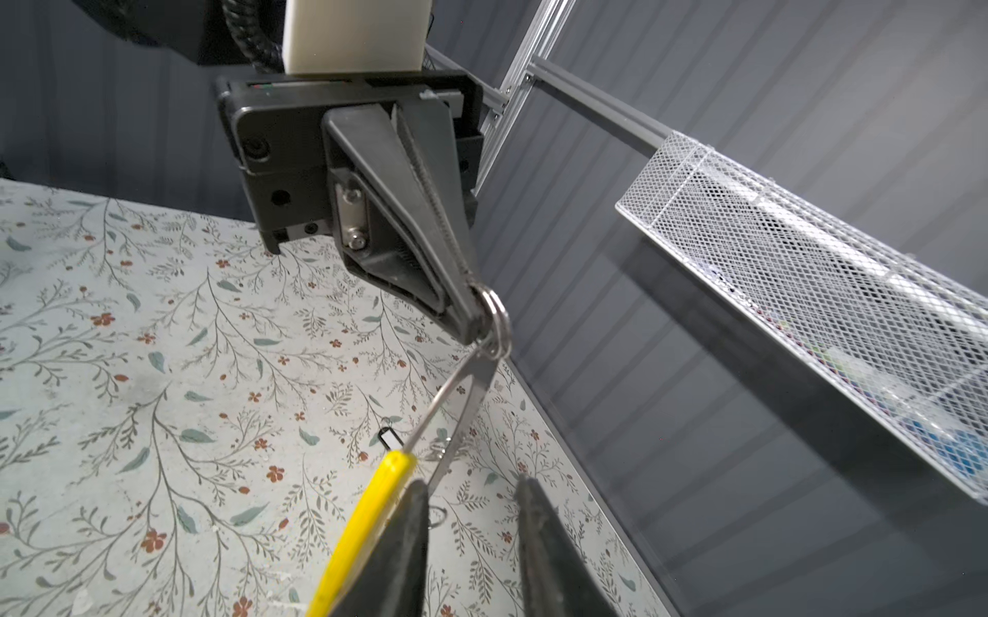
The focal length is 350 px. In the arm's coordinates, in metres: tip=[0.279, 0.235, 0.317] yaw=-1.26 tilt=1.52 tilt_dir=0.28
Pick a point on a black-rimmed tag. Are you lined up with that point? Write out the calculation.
Black-rimmed tag: pixel (390, 438)
Going straight down, the gripper lands: below the picture
Error right in the picture ~ 0.048 m
Error up in the picture ~ 0.250 m
Picture right, in the arm's axes = (cos(yaw), sin(yaw)) = (cos(-1.26), sin(-1.26)) = (0.306, -0.952)
Picture up, in the arm's axes = (-sin(yaw), cos(yaw)) = (0.952, 0.306)
Move = error right * picture right + error up * picture up = 0.048 * (0.306, -0.952) + 0.250 * (0.952, 0.306) = (0.253, 0.031) m
Goal = tip + move = (0.279, 0.235) + (0.253, 0.031) = (0.532, 0.266) m
Length of the move = sqrt(0.253**2 + 0.031**2) = 0.255 m
Lined up (within 0.02 m)? 0.255 >= 0.02, so no
